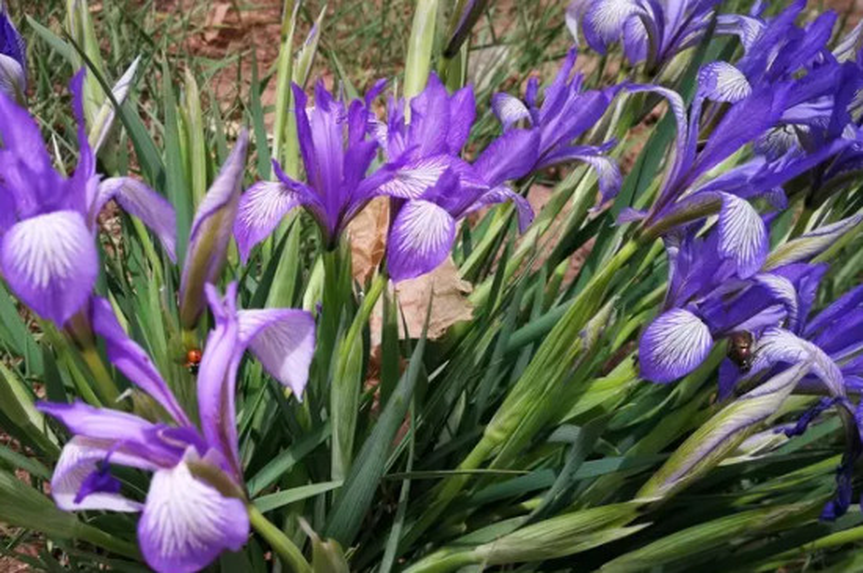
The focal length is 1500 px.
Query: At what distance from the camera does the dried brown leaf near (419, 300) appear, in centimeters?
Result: About 57.6 centimeters.
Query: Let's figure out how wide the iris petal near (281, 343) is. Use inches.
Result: Approximately 0.8 inches.
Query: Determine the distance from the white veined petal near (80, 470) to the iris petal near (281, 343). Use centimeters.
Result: ~5.8 centimeters
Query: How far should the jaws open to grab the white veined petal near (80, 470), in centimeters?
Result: I'd say 2.3 centimeters.
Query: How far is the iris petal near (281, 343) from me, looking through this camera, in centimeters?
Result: Around 36.3 centimeters.
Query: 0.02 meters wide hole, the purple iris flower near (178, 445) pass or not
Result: Nope.
